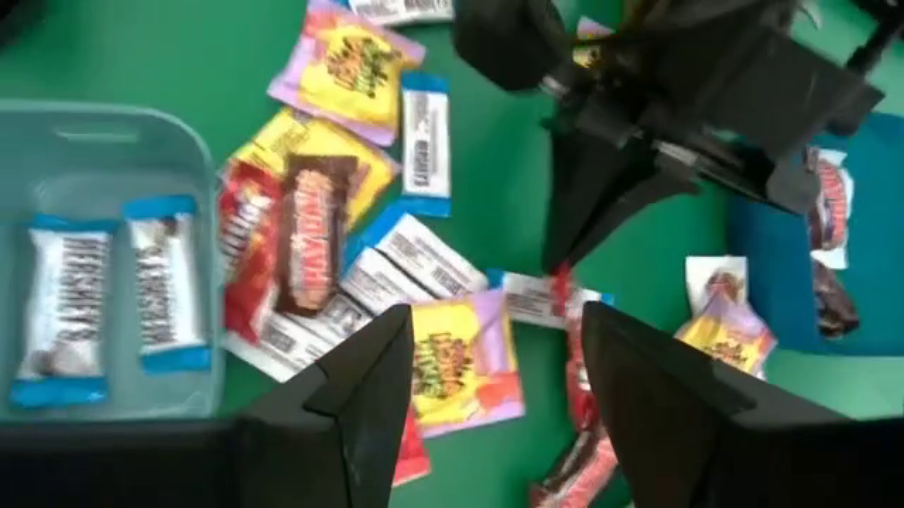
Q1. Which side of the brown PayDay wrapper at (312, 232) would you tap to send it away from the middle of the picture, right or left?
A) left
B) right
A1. B

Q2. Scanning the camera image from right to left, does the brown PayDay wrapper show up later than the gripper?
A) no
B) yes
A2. B

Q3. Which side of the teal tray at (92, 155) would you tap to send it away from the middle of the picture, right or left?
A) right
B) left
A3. A

